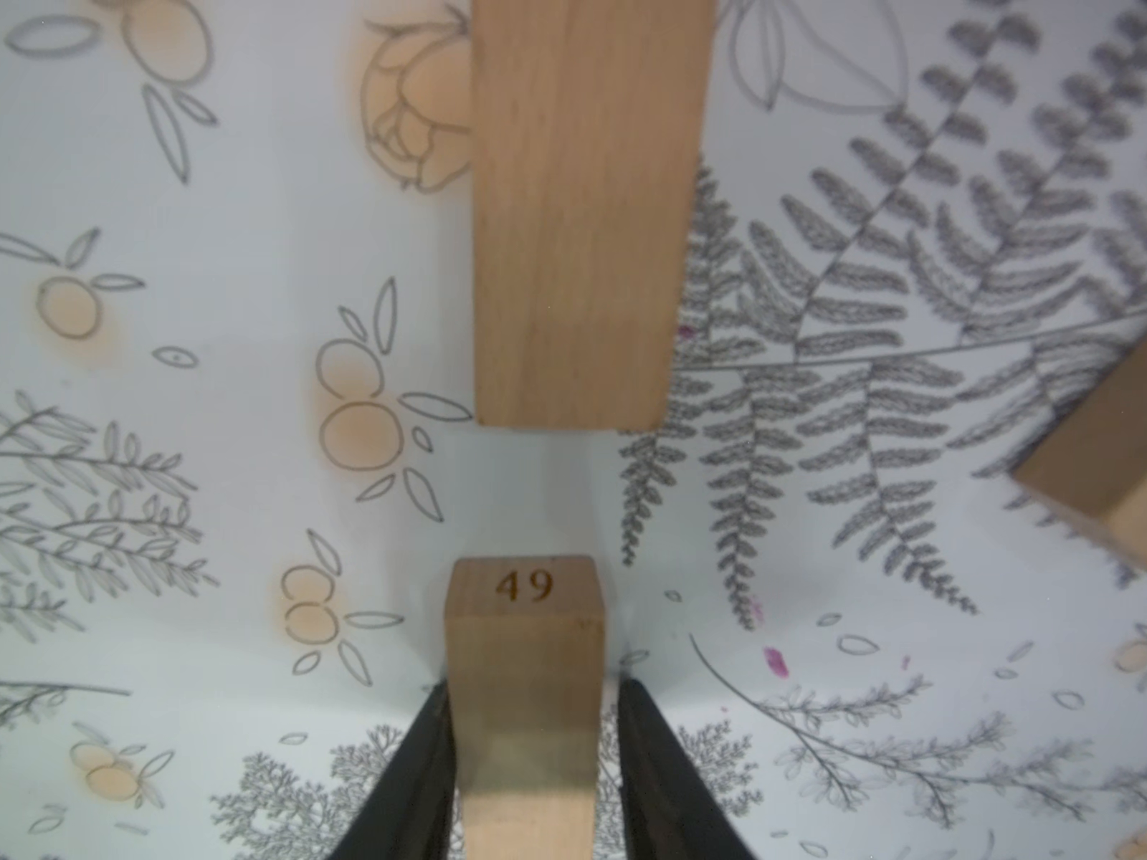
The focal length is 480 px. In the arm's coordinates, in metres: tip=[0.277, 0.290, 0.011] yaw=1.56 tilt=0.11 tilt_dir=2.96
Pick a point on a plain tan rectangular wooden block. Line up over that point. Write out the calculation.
Plain tan rectangular wooden block: at (526, 607)
Where the gripper would land: (534, 707)
Offset right in the image ≈ -0.001 m
Offset up in the image ≈ 0.031 m
Image right, in the arm's axes = (cos(yaw), sin(yaw)) = (cos(1.56), sin(1.56)) = (0.011, 1.000)
Image up, in the arm's axes = (-sin(yaw), cos(yaw)) = (-1.000, 0.011)
Move = offset right × image right + offset up × image up = -0.001 × (0.011, 1.000) + 0.031 × (-1.000, 0.011) = (-0.031, -0.001) m
New position = tip + move = (0.277, 0.290) + (-0.031, -0.001) = (0.246, 0.289) m
Distance to move = √((-0.031)² + (-0.001)²) = 0.031 m
Already lined up (within 0.02 m)? 0.031 ≥ 0.02, so no
